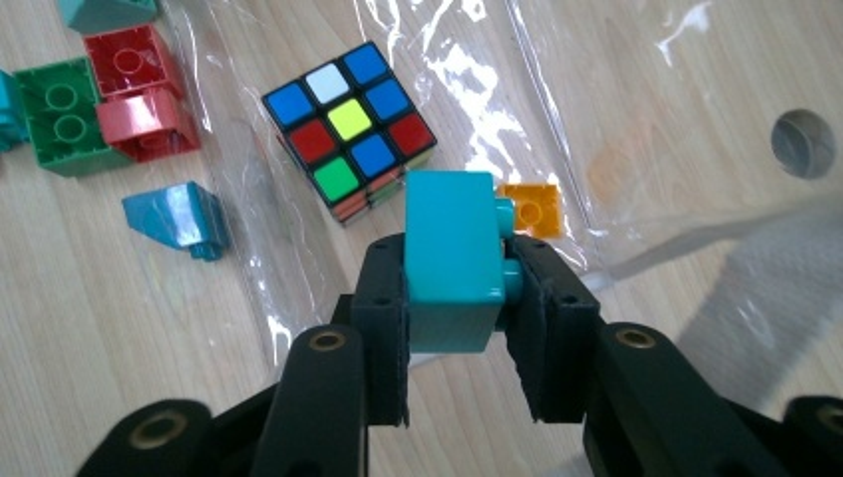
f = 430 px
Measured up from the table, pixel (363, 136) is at 0.06 meters.
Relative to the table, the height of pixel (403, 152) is 0.06 meters.
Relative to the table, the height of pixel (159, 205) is 0.03 meters.
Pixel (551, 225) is 0.02 meters above the table.
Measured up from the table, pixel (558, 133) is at 0.00 meters.
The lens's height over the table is 0.24 meters.
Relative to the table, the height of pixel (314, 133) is 0.06 meters.
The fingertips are 0.13 meters off the table.
